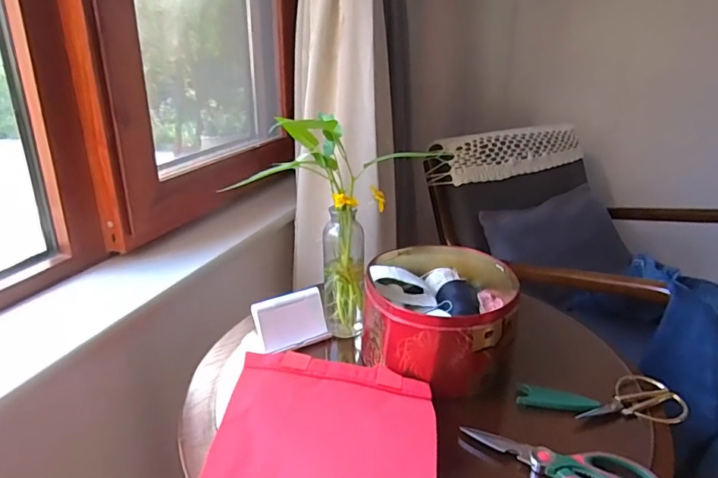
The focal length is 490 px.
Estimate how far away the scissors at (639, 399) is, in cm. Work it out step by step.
Edge pixels: (576, 415), (683, 421)
True size across the line of sight ≈ 12.9 cm
Apparent size = sqrt((683 - 576)^2 + (421 - 415)^2) = 107 px
Depth = focal length * true size / apparent size = 490 * 12.9 / 107 = 59.1 cm
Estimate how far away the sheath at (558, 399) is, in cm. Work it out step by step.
Edge pixels: (517, 394), (600, 406)
True size across the line of sight ≈ 10.2 cm
Apparent size = sqrt((600 - 517)^2 + (406 - 394)^2) = 84 px
Depth = focal length * true size / apparent size = 490 * 10.2 / 84 = 59.5 cm
